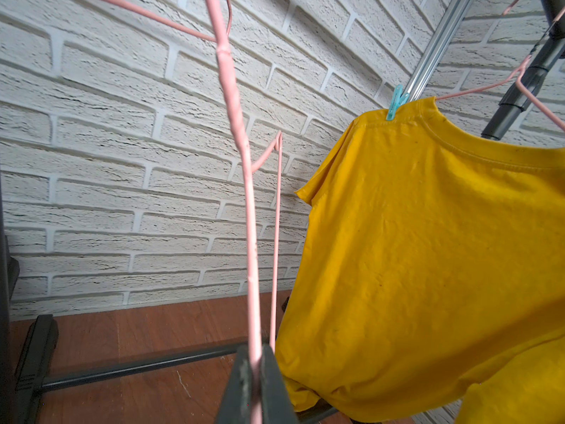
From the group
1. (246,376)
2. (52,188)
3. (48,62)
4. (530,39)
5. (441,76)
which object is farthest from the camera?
(441,76)

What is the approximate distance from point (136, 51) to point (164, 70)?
0.042 meters

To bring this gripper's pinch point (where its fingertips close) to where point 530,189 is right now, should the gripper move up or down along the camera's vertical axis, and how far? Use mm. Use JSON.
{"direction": "up", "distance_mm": 75}

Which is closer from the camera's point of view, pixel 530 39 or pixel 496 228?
pixel 496 228

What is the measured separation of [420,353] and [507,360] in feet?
0.318

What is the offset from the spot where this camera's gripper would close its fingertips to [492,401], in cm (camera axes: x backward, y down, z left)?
(-16.1, 12.1, -21.6)

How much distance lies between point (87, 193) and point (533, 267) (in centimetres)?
61.2

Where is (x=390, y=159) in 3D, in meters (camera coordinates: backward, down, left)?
(-0.426, -0.081, -0.177)

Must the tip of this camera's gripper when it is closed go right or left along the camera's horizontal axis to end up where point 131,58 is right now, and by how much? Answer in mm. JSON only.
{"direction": "left", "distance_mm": 214}

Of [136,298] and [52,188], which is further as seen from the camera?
[136,298]

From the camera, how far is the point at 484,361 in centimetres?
28.5

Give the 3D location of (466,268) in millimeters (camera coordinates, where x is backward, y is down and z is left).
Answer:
(-318, 66, -224)

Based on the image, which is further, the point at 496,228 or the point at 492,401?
the point at 496,228

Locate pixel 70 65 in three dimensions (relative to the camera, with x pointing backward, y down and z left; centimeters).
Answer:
(-30.1, -18.9, 29.2)

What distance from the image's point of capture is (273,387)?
0.069 metres

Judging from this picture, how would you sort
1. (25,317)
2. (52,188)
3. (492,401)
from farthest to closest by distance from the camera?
1. (25,317)
2. (52,188)
3. (492,401)

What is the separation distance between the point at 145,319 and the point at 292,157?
1.583 ft

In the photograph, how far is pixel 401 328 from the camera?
0.367 meters

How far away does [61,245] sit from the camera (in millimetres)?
387

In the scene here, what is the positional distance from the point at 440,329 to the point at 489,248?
0.112 m

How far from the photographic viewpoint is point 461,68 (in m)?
0.630

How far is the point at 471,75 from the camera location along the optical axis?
2.013 feet

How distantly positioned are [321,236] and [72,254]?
0.486 m

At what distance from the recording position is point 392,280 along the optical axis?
38.4 centimetres

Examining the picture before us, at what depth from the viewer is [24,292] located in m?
0.380

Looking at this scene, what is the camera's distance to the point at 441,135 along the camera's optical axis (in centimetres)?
37.1

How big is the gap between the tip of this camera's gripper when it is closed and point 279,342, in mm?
447
